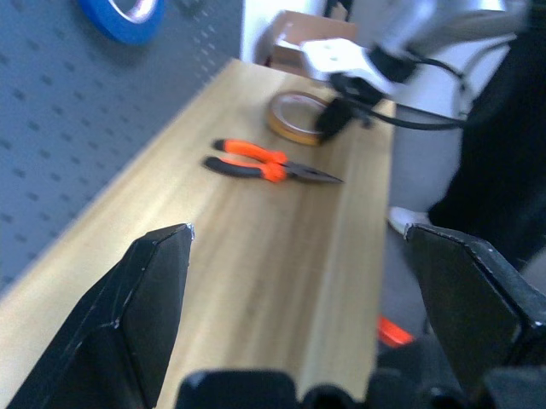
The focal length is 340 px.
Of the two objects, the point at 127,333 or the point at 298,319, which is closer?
the point at 127,333

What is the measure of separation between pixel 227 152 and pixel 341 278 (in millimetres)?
209

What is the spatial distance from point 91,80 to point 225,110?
8.81 inches

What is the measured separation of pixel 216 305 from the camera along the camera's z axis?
0.915ft

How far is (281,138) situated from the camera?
46.0cm

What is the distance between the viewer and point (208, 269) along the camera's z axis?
0.302 meters

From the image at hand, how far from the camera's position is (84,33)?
0.255 meters

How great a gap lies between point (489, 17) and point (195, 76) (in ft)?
1.189

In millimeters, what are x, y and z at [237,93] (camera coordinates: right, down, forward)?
(-55, -175, 521)

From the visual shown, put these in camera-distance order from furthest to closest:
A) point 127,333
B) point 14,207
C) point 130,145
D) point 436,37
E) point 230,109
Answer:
point 230,109 → point 130,145 → point 436,37 → point 14,207 → point 127,333

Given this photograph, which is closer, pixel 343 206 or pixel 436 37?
pixel 436 37

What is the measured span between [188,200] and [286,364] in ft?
0.623

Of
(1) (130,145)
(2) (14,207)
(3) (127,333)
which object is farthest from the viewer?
(1) (130,145)

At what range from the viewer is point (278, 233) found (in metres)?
0.344

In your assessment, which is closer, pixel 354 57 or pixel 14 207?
pixel 14 207

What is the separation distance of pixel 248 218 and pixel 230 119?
0.182 meters

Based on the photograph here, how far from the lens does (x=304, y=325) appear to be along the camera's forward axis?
278 millimetres

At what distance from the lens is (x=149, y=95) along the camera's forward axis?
382mm

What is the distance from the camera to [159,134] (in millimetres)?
421

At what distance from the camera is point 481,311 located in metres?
0.070

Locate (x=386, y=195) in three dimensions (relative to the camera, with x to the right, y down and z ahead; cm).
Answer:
(13.5, -1.3, 40.5)

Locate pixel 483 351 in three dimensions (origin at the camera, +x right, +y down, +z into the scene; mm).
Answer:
(44, 30, 69)

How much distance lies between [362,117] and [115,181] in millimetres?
286
